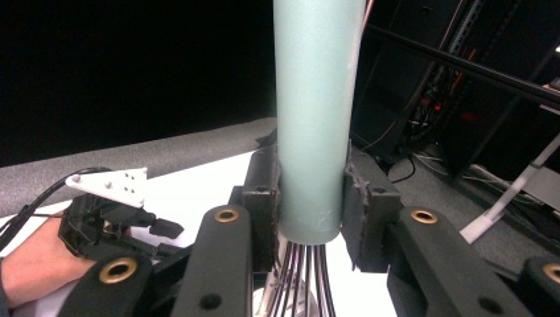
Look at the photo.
<question>is the pale green handle at (317, 119) further away than 1.9 in from cam
(yes/no)</question>
<answer>yes</answer>
<question>is pixel (119, 87) further away than 20 in from cam
(yes/no)</question>
<answer>yes</answer>
<question>is pixel (138, 53) further away than 20 in from cam
(yes/no)</question>
<answer>yes</answer>
<question>is pixel (515, 245) further away than 20 in from cam
(yes/no)</question>
<answer>yes</answer>
<question>is pixel (234, 98) further away than 200 in from cam
(yes/no)</question>
<answer>no</answer>
<question>is pixel (61, 103) further away than 26 in from cam
(yes/no)</question>
<answer>yes</answer>
